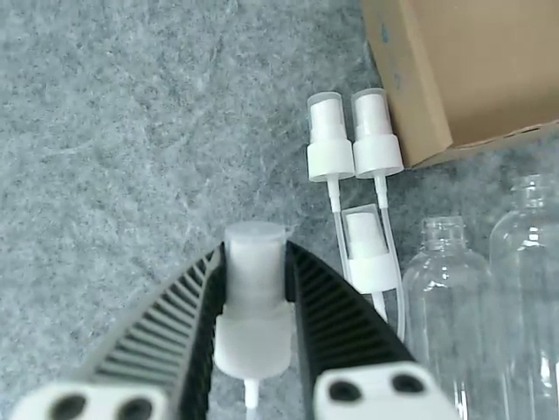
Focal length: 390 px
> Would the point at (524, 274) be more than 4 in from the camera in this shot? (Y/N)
Y
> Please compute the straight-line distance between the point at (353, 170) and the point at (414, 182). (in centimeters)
About 3.8 cm apart.
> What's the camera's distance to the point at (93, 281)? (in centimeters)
Close to 22.9 cm.
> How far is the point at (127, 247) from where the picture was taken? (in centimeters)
The point at (127, 247) sits about 22.9 cm away.
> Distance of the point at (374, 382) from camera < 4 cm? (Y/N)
N
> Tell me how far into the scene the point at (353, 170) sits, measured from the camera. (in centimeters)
Approximately 21.1 cm.
